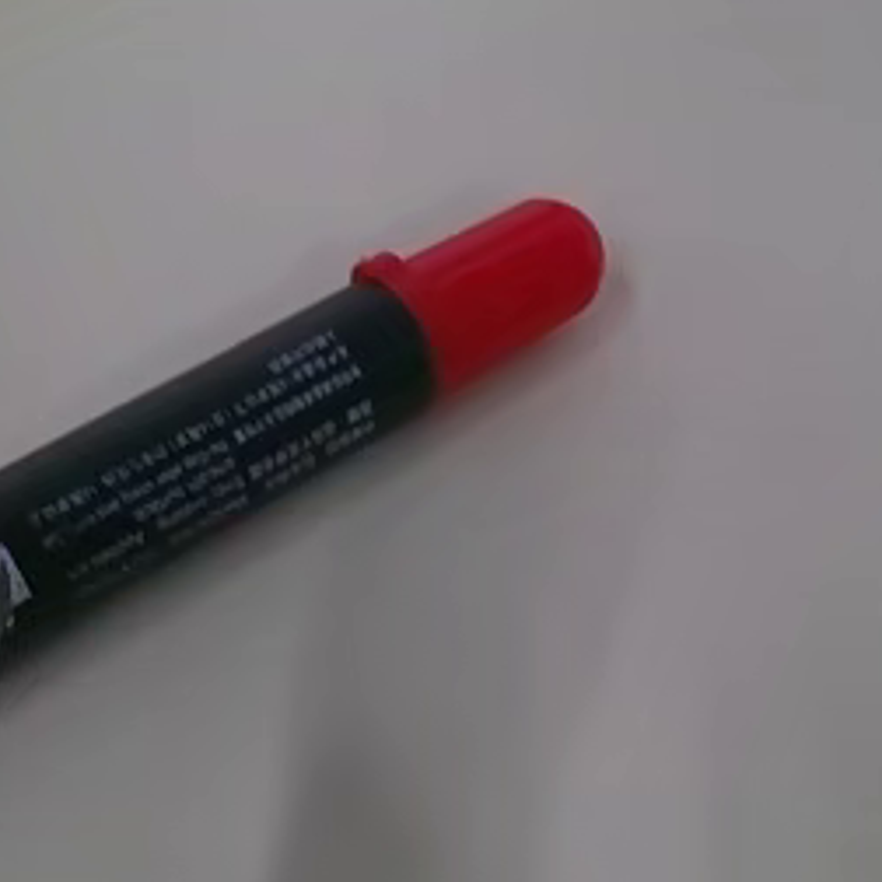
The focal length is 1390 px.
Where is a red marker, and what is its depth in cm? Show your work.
Position in the image: (208, 446)
Endpoints: (76, 431), (151, 566)
Span in the image = √((151 - 76)² + (566 - 431)²) = 154 px
Physical span ≈ 1.7 cm
Depth = focal length × physical span / span in the image = 1390 × 1.7 / 154 = 15.3 cm
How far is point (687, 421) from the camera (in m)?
0.174
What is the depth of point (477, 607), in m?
0.157
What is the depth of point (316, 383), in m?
0.162
